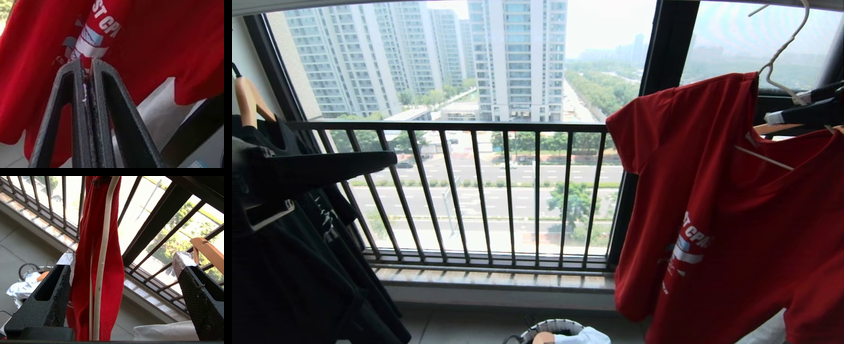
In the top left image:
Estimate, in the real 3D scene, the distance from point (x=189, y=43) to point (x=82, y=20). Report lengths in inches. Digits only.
7.4
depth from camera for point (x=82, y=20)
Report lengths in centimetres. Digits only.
66.8
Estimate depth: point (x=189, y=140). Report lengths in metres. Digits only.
1.778
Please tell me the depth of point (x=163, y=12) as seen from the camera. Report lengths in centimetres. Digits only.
65.4
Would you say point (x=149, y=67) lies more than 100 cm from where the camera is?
no
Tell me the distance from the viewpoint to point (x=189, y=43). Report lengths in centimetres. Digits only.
68.6
